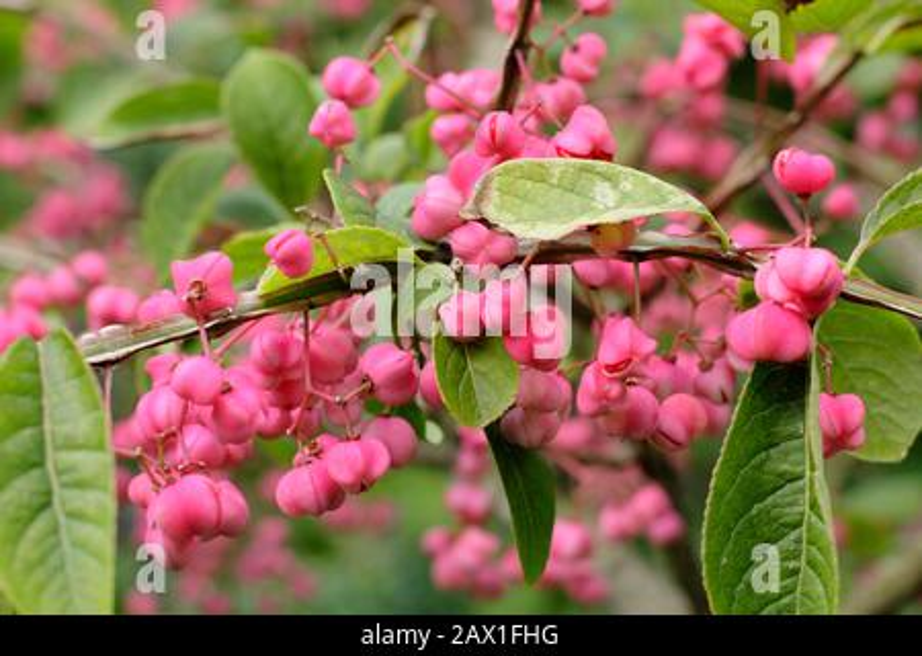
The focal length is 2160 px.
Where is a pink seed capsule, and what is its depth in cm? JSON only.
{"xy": [769, 337], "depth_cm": 32.6}
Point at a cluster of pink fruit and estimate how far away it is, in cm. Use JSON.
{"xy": [261, 406], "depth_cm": 34.5}
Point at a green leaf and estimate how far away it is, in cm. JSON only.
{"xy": [572, 197], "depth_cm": 32.2}
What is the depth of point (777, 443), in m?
0.335
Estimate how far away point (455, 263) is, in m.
0.341
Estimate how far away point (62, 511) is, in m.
0.317
